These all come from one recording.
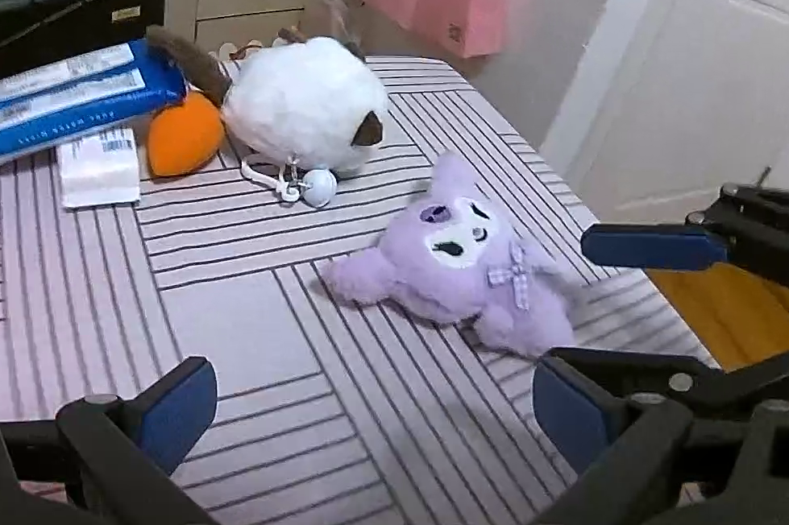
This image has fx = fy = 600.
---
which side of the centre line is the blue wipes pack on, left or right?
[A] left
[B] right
A
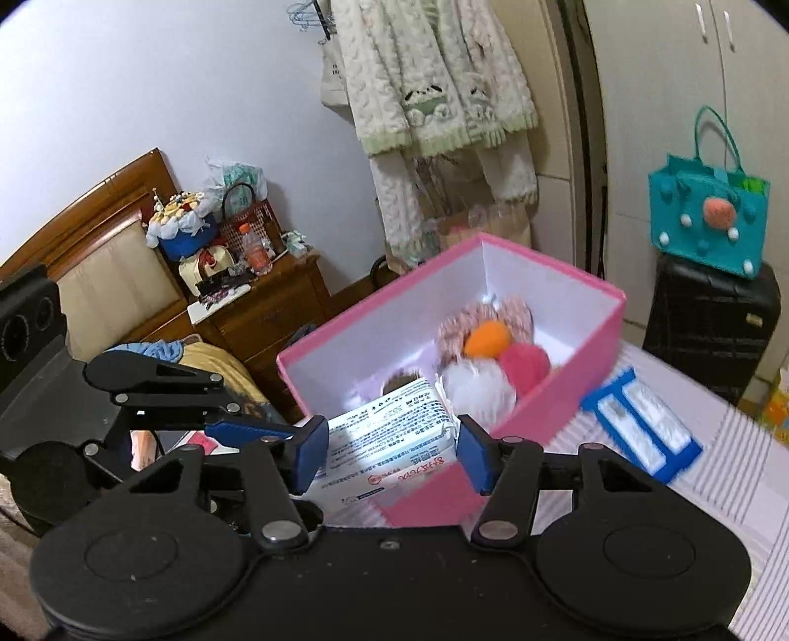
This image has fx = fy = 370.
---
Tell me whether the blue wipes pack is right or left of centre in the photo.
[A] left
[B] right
B
